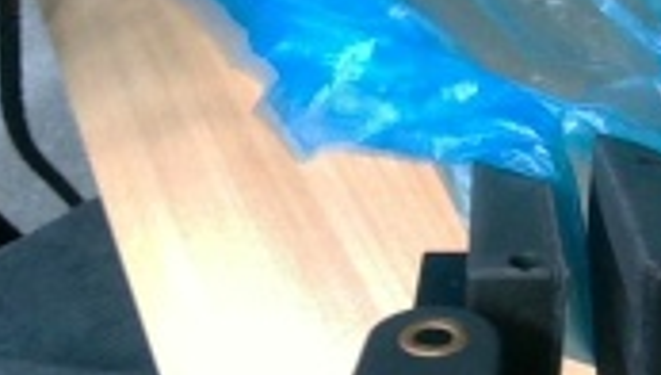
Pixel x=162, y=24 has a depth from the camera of 16.3 inches.
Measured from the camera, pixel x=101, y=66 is 16.5 inches away.
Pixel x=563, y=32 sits 4.0 inches from the camera.
